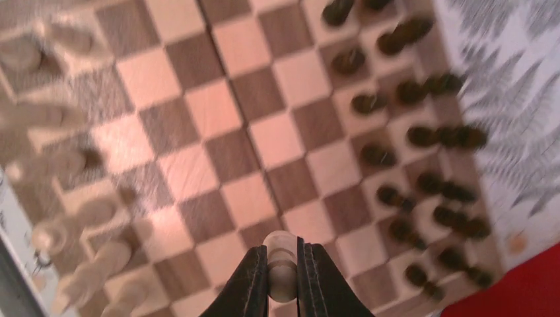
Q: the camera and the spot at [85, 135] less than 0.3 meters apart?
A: yes
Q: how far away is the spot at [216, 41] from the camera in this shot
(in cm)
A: 17.0 centimeters
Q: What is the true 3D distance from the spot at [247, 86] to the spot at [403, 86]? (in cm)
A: 10.1 centimeters
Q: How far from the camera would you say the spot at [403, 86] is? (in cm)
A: 18.4 centimeters
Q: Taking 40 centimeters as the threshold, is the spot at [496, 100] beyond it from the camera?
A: no
